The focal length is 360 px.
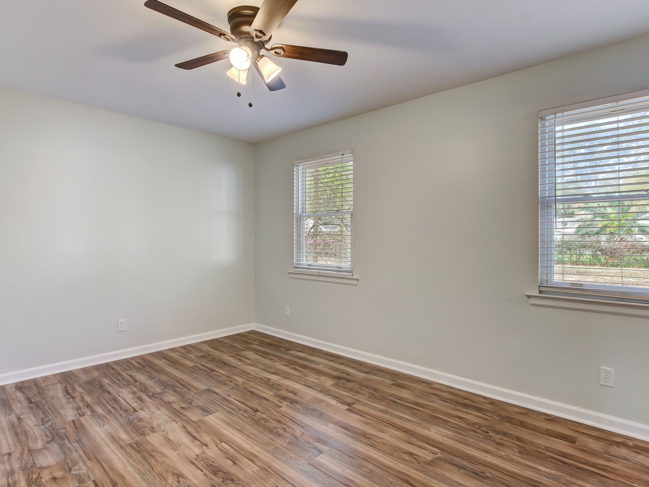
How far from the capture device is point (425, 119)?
3.19 meters

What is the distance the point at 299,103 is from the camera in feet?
11.2

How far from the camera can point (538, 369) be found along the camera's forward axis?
2568mm

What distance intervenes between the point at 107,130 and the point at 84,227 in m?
0.99

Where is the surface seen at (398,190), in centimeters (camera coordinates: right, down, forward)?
(70, -50, 339)

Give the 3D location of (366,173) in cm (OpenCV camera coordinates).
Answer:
(42, -71, 366)

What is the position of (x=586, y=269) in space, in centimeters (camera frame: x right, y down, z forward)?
(179, 18, 240)

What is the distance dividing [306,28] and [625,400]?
3054 millimetres

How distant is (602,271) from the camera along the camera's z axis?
2339 millimetres

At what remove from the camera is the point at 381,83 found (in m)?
2.94

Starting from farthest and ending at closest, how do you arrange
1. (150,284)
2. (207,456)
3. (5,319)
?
(150,284), (5,319), (207,456)

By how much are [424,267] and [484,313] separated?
621 mm

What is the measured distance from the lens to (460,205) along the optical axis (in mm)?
2967

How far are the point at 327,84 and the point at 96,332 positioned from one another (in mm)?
3226

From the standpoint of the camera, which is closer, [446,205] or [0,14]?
[0,14]

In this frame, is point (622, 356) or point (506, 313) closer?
point (622, 356)

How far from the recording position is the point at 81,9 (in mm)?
2086

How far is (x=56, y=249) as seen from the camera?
347 cm

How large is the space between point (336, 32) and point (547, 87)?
1559 millimetres

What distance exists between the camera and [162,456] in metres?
2.11

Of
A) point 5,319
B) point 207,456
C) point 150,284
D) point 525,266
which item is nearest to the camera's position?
point 207,456

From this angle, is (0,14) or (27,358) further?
(27,358)

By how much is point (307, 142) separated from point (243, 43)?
7.21 ft
